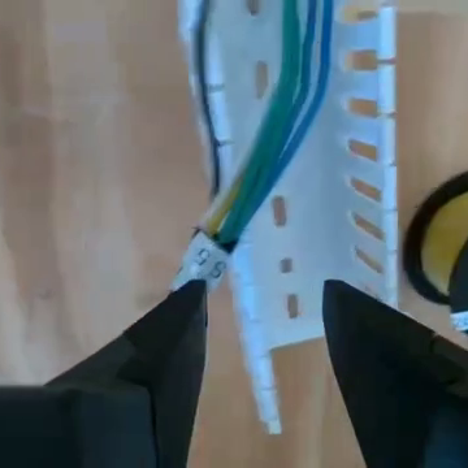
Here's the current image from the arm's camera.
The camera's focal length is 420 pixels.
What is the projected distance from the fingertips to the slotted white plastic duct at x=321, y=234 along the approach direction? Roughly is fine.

Something like 3 inches.

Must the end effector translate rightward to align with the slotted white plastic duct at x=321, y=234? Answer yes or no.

yes

